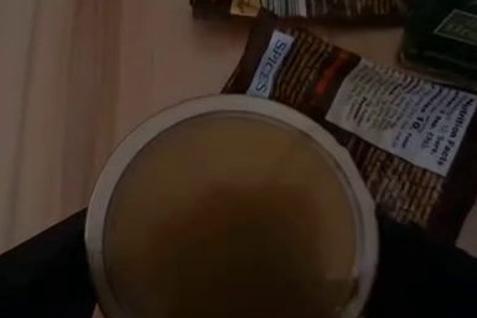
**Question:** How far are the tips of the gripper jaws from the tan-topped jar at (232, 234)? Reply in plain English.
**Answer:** About 2.5 centimeters.

